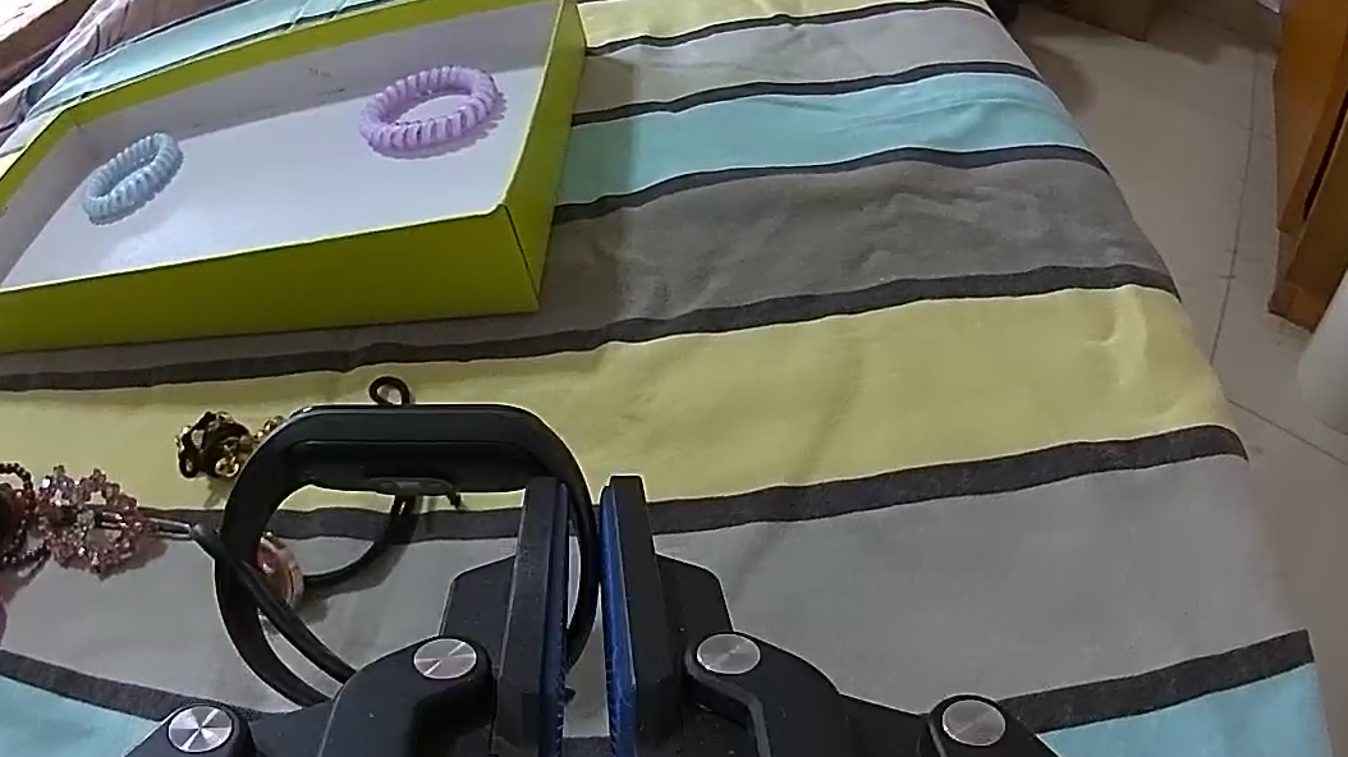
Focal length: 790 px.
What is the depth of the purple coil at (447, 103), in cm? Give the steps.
Physical size: about 5.2 cm
Edges: (363, 132), (496, 87)
Size in pixels = sqrt((496 - 363)^2 + (132 - 87)^2) = 140 px
Distance = focal length * physical size / size in pixels = 790 * 5.2 / 140 = 29.3 cm
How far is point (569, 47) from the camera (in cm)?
26.7
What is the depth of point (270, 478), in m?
0.124
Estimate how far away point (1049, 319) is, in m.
0.166
